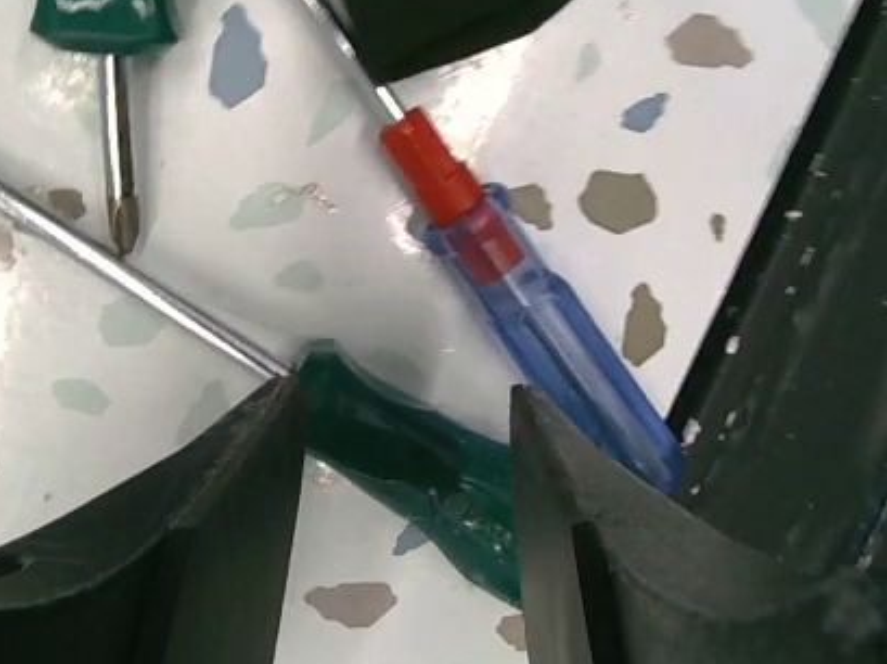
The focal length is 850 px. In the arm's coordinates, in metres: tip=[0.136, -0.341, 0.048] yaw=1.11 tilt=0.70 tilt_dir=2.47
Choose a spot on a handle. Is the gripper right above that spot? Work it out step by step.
Handle: at (426, 467)
Where the gripper would land: (381, 341)
Gap right in the image: about 0.006 m
Gap up in the image: about -0.021 m
Image right, in the arm's axes = (cos(yaw), sin(yaw)) = (cos(1.11), sin(1.11)) = (0.445, 0.896)
Image up, in the arm's axes = (-sin(yaw), cos(yaw)) = (-0.896, 0.445)
Move = gap right * image right + gap up * image up = 0.006 * (0.445, 0.896) + (-0.021) * (-0.896, 0.445) = (0.021, -0.004) m
New position = tip + move = (0.136, -0.341) + (0.021, -0.004) = (0.157, -0.345) m
Distance to move = sqrt(0.021^2 + (-0.004)^2) = 0.021 m
Lined up (within 0.02 m)? 0.021 >= 0.02, so no
